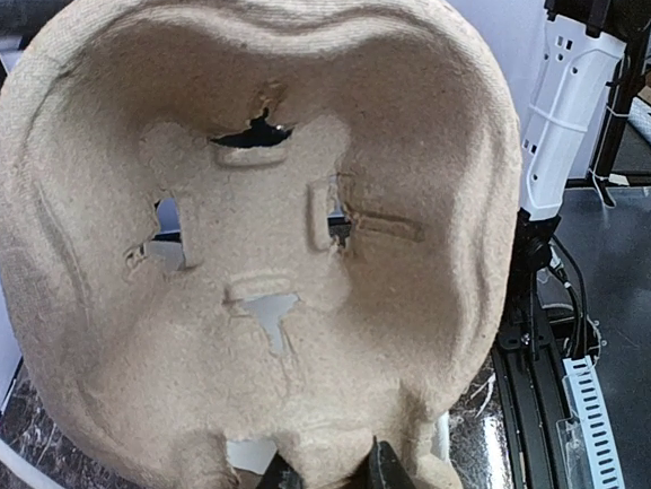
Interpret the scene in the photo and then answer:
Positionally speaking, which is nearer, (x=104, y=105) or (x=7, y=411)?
(x=104, y=105)

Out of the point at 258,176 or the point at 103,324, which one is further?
the point at 258,176

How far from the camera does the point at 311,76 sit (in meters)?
0.07

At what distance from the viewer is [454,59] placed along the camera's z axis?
66mm

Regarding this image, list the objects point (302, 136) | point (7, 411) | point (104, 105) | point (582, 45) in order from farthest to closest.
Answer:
point (7, 411), point (582, 45), point (302, 136), point (104, 105)

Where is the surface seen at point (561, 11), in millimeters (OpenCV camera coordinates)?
(198, -197, 243)

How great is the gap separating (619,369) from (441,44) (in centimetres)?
48.1

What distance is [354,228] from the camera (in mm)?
103

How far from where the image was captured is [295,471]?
0.08 meters

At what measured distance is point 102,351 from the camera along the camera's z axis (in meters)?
0.07

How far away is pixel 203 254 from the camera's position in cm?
9.7

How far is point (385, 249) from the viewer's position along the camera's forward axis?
96 millimetres

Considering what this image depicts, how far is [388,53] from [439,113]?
0.056 feet

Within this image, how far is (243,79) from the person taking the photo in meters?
0.07

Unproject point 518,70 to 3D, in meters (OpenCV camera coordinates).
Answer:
(0.288, -0.261, 0.491)

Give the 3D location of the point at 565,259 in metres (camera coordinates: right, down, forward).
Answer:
(0.343, 0.019, 0.481)

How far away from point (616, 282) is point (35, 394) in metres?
0.87

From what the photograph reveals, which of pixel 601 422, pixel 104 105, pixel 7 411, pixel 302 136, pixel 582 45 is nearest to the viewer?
pixel 104 105

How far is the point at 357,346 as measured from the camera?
9.9 centimetres

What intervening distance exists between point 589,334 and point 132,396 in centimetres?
50.1

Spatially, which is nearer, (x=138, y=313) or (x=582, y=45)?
(x=138, y=313)

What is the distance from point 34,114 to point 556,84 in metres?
0.35
